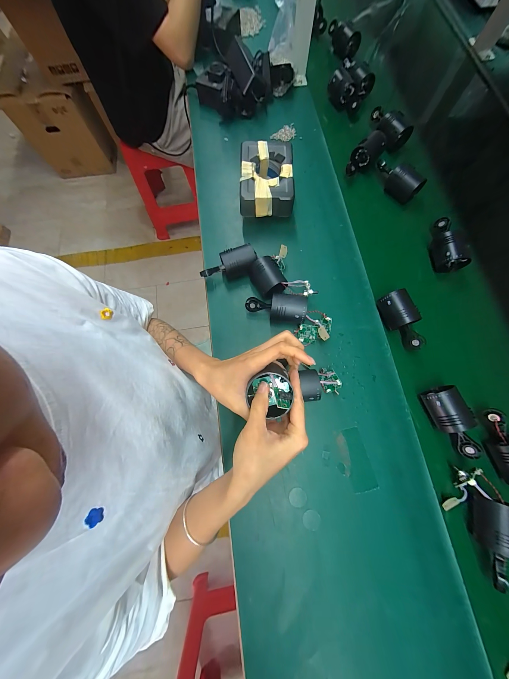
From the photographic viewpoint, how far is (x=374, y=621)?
0.333m

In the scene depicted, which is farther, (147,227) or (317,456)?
(147,227)

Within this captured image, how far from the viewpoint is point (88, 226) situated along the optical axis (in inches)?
57.10

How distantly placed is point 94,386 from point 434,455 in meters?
0.550

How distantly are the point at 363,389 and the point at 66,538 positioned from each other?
430mm

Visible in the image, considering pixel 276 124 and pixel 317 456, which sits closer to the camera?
pixel 317 456

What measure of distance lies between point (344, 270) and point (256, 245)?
0.204m

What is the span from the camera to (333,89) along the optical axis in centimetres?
62.2

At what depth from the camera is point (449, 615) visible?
0.334 meters

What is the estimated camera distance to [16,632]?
0.451 ft

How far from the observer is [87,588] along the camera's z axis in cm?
17.2

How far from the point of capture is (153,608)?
0.248m

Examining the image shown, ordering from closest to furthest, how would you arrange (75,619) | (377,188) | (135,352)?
(75,619) < (135,352) < (377,188)

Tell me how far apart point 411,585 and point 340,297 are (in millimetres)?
485

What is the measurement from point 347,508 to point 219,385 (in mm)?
313

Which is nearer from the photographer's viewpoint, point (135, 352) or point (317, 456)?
point (135, 352)

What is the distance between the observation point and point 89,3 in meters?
0.580

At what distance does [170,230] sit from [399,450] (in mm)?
1558

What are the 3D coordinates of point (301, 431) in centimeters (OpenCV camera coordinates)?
(5.1, 10.0, 24.1)

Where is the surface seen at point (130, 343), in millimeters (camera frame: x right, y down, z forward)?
(-149, 5, 265)

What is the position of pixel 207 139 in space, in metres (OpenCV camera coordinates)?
(-0.129, -0.545, 0.605)

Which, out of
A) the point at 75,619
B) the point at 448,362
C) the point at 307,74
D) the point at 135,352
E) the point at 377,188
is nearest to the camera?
the point at 75,619

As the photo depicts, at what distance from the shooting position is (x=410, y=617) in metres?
0.332
